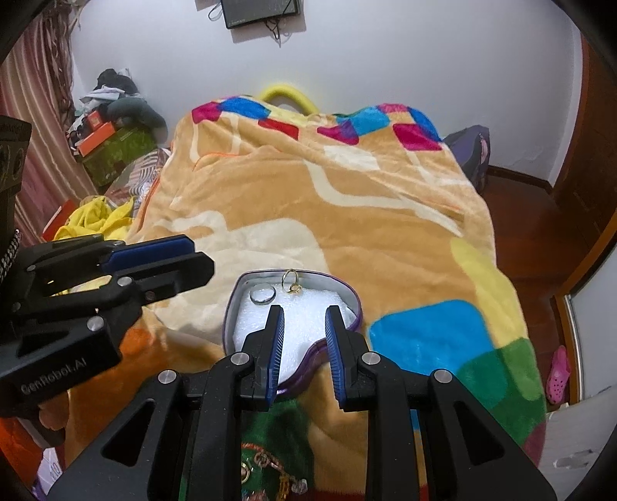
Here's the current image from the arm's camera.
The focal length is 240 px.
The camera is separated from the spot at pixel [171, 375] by 6.3 centimetres.
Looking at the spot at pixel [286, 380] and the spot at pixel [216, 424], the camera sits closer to the spot at pixel [216, 424].
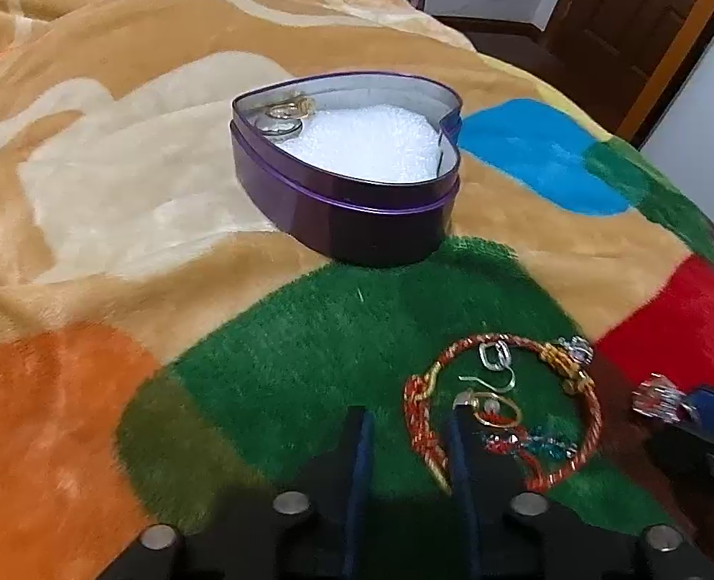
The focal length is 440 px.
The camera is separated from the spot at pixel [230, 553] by 6.5 centimetres.
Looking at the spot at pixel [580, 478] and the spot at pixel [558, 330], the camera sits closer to the spot at pixel [580, 478].
